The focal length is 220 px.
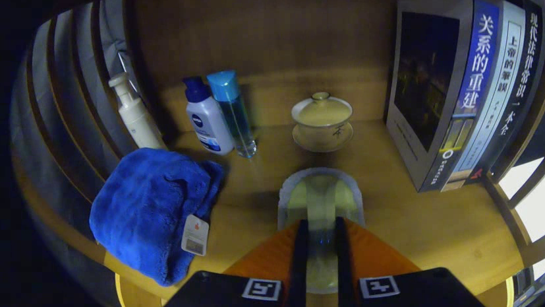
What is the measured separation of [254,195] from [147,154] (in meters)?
0.169

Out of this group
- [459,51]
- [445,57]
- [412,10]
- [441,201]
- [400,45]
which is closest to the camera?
[459,51]

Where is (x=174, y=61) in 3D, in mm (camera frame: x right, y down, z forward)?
(-189, -181, 330)

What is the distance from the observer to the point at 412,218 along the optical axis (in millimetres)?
199

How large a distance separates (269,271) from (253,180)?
0.219 m

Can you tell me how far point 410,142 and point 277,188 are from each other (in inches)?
7.55

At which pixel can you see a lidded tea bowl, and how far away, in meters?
(322,120), 0.274 meters

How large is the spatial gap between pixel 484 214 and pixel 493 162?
0.258ft

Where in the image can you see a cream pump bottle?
(135,116)

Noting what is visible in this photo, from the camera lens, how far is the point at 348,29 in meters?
0.252

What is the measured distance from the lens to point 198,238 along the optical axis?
220 millimetres

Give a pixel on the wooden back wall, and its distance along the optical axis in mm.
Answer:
[289,10], 246 mm

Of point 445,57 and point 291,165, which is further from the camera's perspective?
point 291,165

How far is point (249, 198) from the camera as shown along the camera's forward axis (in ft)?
0.917

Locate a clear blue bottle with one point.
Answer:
[234, 113]

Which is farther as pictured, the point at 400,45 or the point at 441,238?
the point at 400,45

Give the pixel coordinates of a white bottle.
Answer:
(207,120)

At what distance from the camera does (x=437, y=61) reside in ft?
0.474

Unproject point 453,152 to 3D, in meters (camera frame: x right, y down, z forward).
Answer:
(0.183, 0.002, 0.165)

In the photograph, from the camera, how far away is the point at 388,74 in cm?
29.2

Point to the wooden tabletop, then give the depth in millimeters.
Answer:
(422, 208), 203 millimeters

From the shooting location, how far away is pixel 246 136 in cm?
32.4

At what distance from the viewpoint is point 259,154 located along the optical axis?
1.139 feet
